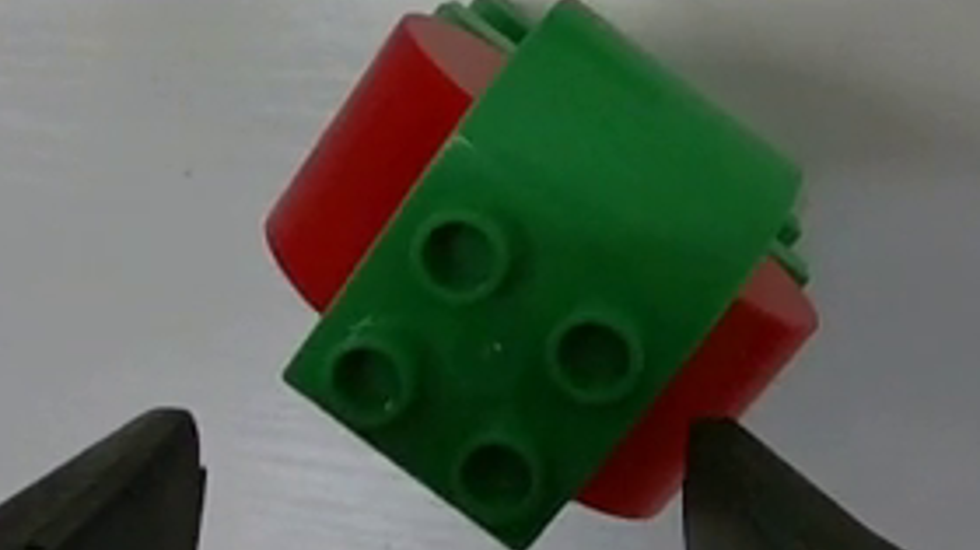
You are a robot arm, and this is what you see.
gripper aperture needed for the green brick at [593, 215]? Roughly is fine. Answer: 3cm
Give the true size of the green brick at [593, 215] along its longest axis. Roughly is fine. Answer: 5cm
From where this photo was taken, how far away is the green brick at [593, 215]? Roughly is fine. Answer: 14cm
